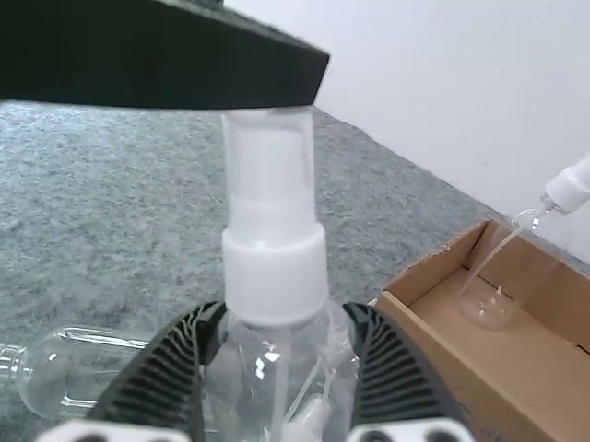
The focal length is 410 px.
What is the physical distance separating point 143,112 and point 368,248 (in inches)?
12.08

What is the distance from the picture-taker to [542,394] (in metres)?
0.288

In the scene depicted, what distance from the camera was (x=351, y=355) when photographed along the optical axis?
107 millimetres

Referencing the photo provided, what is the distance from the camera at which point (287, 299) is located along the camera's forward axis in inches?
3.80

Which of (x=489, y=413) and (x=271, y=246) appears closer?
(x=271, y=246)

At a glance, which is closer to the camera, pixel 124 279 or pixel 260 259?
pixel 260 259

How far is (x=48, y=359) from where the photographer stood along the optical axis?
22.6cm

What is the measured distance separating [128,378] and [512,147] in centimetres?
44.9

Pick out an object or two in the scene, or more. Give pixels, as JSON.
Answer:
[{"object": "clear plastic bottle", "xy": [268, 368]}]

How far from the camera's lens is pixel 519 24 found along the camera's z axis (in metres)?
0.397

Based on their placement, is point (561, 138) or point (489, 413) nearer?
point (489, 413)

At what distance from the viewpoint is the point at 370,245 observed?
38.2 cm

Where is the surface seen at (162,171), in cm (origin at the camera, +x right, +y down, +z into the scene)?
(-13.4, -4.7, 39.6)

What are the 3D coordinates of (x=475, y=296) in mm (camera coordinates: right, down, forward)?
(139, 61, 337)

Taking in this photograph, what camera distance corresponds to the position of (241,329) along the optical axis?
0.102 metres

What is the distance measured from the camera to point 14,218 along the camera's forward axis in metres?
0.302

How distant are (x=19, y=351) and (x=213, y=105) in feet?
0.730

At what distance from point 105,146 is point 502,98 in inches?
15.82
